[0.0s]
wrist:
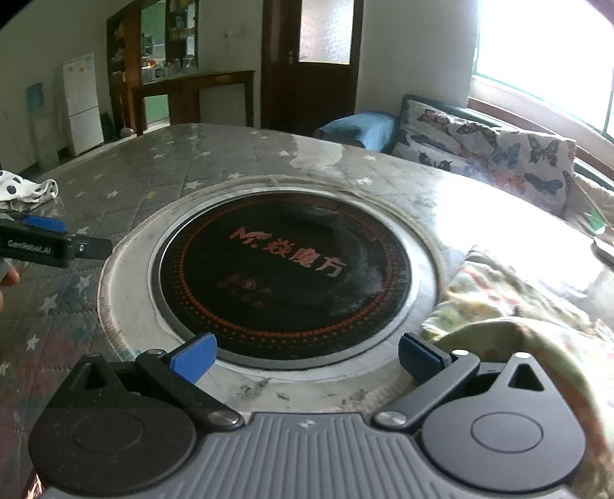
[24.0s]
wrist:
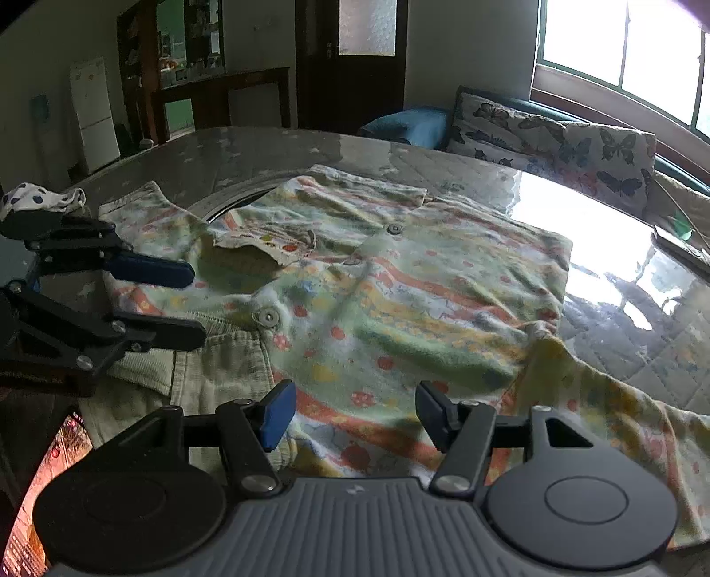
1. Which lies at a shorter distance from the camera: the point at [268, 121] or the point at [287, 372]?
the point at [287, 372]
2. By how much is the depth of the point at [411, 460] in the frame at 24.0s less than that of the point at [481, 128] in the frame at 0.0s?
1.11m
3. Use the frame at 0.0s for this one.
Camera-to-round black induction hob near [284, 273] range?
0.23m
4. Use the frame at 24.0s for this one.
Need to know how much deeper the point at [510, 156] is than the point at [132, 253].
1.17m
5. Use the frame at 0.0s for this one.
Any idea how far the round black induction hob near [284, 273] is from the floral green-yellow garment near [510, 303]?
0.19m
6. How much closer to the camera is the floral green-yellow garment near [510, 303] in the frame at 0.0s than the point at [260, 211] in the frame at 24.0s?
0.12m
